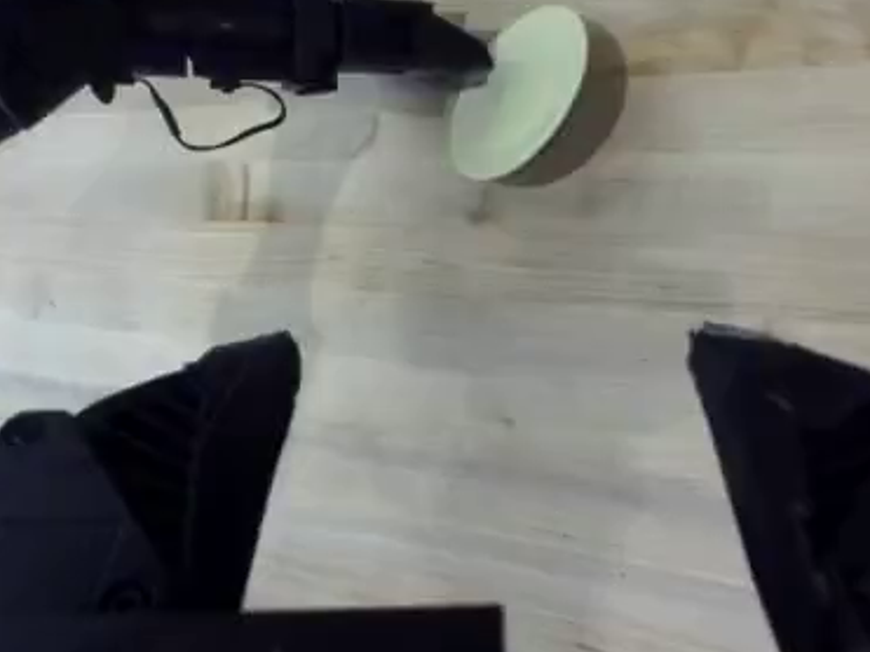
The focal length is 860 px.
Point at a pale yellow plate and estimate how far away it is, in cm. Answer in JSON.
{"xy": [512, 111], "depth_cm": 51.7}
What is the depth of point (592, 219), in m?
0.51
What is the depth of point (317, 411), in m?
0.60
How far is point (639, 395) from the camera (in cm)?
49.3
